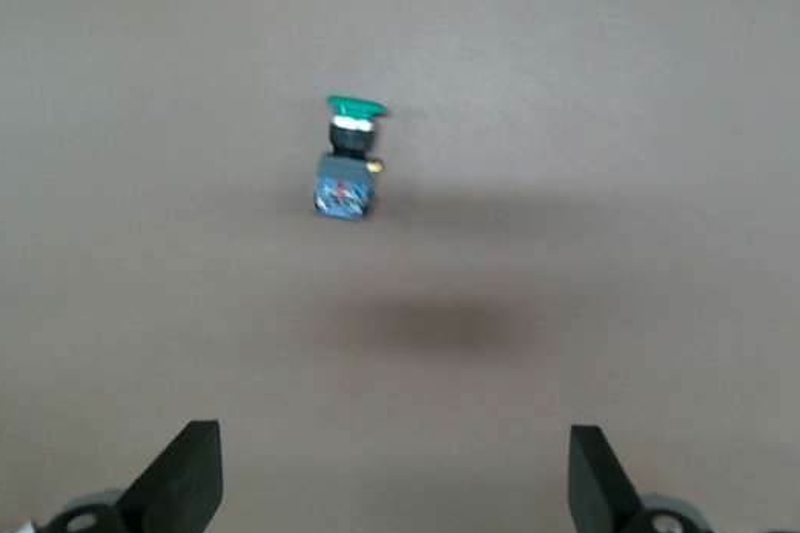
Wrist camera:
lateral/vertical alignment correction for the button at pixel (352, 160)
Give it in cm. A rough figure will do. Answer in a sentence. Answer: To line the gripper up with the button at pixel (352, 160), it should move 4 cm to the left and 7 cm up.
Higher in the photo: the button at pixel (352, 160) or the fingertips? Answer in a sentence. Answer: The button at pixel (352, 160) is higher in the photo.
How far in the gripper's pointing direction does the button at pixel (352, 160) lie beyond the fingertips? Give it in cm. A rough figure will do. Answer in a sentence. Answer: The forward offset of the button at pixel (352, 160) from the gripper's fingertips along the gripper's pointing direction is 23 cm.
